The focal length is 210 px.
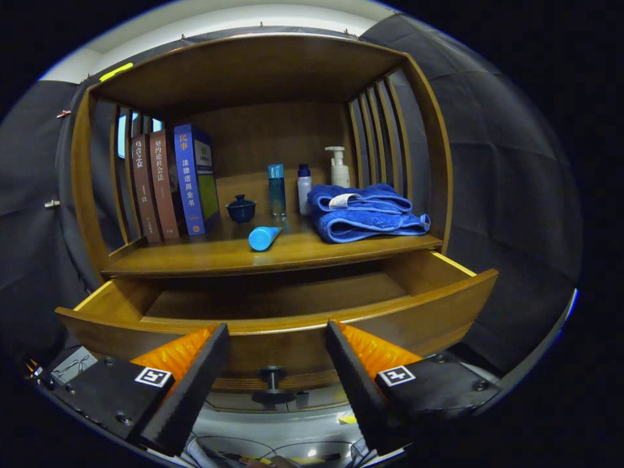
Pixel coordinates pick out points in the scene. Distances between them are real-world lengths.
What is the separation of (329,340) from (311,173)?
53.0 cm

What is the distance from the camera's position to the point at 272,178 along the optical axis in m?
0.48

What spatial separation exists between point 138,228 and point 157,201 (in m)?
0.08

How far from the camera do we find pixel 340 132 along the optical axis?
55.1cm

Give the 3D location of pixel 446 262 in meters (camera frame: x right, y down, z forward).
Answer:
(0.195, 0.044, 0.259)

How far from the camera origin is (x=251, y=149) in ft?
1.75

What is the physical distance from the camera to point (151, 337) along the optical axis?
0.385ft

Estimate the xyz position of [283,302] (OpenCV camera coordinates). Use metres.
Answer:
(-0.046, 0.134, 0.343)

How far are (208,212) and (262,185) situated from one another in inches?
7.34

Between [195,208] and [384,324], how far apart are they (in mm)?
416

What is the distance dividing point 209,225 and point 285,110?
420 mm

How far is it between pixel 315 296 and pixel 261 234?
0.16 metres

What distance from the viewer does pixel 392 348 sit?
0.10m

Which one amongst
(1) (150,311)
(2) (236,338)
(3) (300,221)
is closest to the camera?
(2) (236,338)

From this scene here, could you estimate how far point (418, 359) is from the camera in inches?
3.25

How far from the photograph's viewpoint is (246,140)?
52.1 centimetres

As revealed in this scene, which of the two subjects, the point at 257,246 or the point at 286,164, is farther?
the point at 286,164

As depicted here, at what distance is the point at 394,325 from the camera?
0.524 ft

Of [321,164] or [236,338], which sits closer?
[236,338]

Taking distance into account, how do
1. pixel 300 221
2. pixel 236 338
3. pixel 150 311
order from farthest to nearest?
pixel 300 221, pixel 150 311, pixel 236 338

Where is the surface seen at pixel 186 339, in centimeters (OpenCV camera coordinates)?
(-7.4, 7.5, 9.8)

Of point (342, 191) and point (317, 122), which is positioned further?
point (317, 122)

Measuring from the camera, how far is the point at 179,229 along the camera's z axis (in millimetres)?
399
